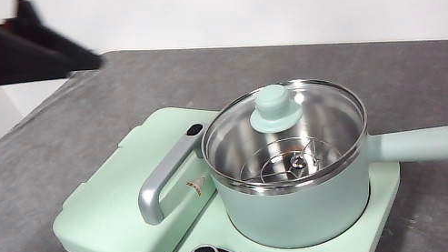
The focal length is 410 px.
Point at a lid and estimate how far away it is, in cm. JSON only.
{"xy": [284, 137], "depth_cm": 38.2}
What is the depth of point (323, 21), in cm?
73.4
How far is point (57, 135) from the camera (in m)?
0.86
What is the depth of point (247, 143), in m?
0.42
